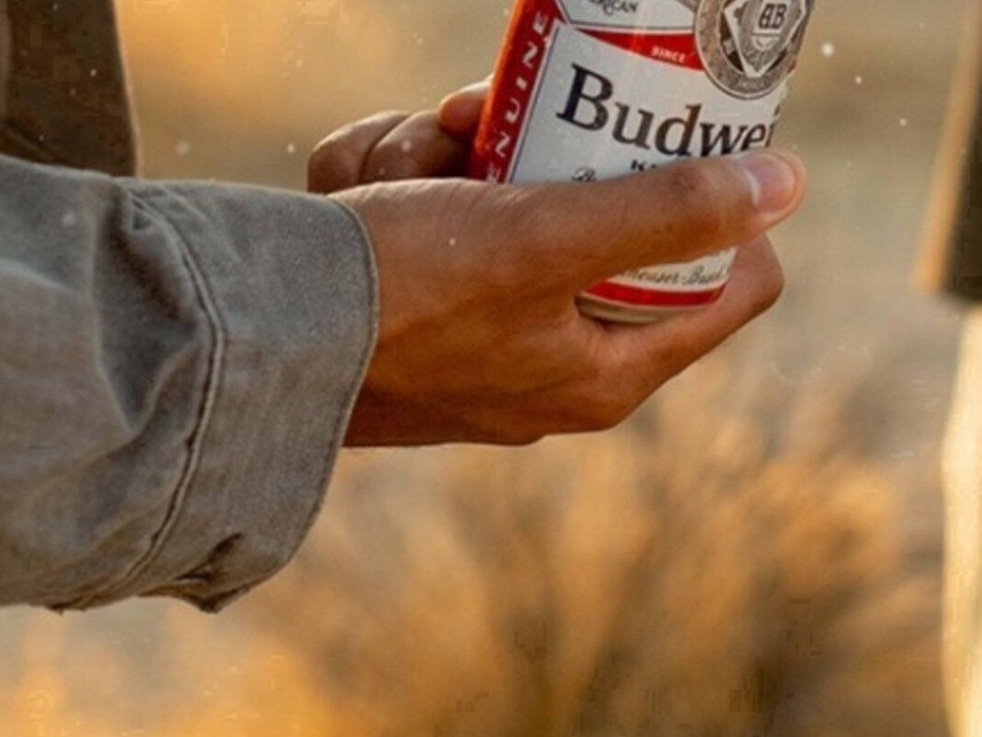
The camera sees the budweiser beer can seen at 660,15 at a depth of 33.6 inches.
